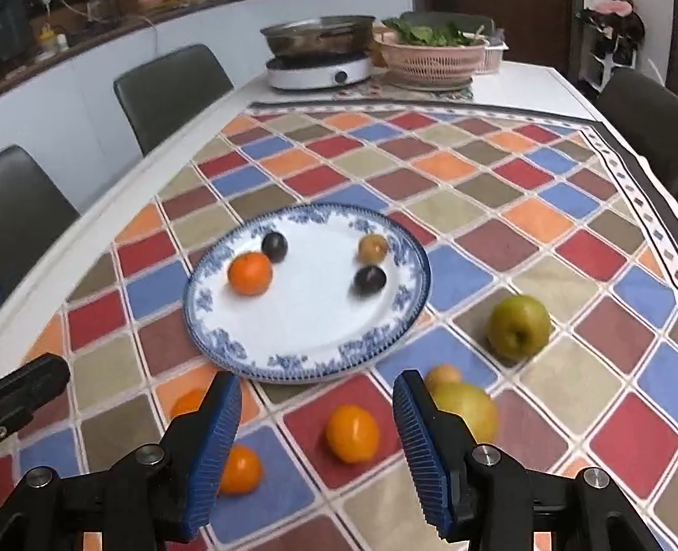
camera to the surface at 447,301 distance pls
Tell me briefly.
About 32.5 centimetres from the camera.

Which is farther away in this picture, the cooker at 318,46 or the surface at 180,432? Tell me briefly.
The cooker at 318,46 is deeper.

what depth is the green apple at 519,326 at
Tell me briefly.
25.2 centimetres or so.

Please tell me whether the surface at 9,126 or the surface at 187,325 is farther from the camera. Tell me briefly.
Looks like the surface at 9,126.

